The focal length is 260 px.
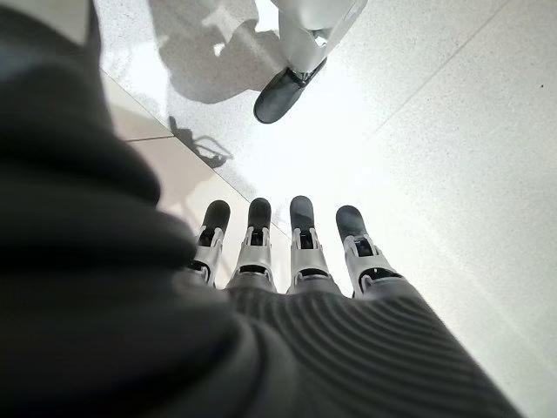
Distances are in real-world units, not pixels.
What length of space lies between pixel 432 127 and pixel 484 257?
32.3 cm

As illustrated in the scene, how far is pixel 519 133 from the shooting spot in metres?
0.55

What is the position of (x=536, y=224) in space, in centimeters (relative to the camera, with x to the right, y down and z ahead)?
(65.0, 2.9, 58.7)

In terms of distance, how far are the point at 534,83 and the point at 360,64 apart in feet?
1.28

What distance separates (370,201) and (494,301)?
1.328 feet

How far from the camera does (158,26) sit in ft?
1.50

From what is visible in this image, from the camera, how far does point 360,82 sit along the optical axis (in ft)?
1.69

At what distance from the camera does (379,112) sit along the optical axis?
1.729 ft

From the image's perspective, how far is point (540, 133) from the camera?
0.56 metres

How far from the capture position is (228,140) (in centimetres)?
50.7

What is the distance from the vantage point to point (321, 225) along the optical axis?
0.55 m

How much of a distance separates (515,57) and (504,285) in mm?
505

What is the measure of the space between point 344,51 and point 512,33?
1.162 ft

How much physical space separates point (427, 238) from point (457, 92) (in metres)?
0.31

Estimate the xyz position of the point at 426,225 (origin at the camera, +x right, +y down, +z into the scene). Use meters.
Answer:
(0.373, 0.029, 0.567)

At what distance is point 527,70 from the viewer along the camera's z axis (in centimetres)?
52.4

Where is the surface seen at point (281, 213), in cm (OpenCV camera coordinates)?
(5.2, 0.4, 54.5)

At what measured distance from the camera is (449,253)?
580 mm
